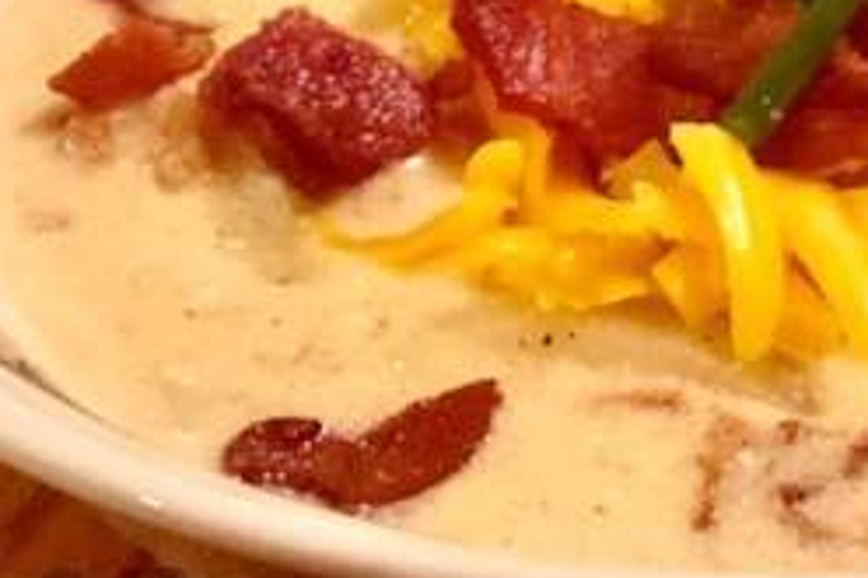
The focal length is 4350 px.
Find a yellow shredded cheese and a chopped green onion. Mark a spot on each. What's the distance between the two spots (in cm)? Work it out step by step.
Yellow shredded cheese: pixel (740, 232), depth: about 31.5 cm
Chopped green onion: pixel (817, 29), depth: about 32.2 cm
Offset across the image: about 1.6 cm
Depth offset = 32.2 - 31.5 = 0.7 cm
Total distance = sqrt(offset across the image^2 + depth offset^2) = sqrt(1.6^2 + 0.7^2) = 1.7 cm
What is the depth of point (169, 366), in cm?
32.3
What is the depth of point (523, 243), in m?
0.32
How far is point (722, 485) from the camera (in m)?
0.31
